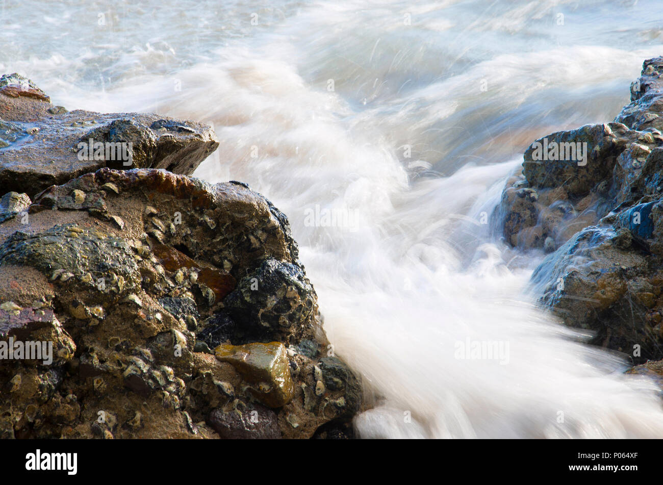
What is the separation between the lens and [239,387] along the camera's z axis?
2723 mm

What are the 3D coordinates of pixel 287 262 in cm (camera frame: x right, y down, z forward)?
(-28, 13, 333)

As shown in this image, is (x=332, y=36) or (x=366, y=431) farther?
(x=332, y=36)

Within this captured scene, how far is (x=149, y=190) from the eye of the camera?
2.94m

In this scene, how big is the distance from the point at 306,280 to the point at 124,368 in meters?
1.24

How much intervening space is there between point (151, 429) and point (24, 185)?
1.77 meters

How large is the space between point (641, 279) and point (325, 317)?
230 cm

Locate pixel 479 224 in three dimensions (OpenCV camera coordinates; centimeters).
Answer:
(195, -24, 673)

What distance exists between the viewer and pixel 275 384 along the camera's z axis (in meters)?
2.72

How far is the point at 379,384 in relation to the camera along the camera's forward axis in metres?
3.25

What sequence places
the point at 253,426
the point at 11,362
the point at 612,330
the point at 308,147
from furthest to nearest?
the point at 308,147, the point at 612,330, the point at 253,426, the point at 11,362

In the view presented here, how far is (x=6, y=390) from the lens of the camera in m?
2.22

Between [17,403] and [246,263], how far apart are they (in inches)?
55.6

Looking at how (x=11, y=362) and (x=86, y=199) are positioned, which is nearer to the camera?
(x=11, y=362)

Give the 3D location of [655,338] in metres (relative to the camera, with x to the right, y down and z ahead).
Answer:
(2.26, 0.67, 3.56)

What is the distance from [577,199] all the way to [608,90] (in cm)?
555

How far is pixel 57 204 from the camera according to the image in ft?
9.16

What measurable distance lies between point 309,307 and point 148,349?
1.01 m

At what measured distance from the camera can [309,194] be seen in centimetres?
805

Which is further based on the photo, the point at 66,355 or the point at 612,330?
the point at 612,330

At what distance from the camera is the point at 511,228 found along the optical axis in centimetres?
594

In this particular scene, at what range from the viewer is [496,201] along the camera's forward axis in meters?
6.59

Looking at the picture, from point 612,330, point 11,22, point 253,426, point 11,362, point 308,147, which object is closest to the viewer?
point 11,362
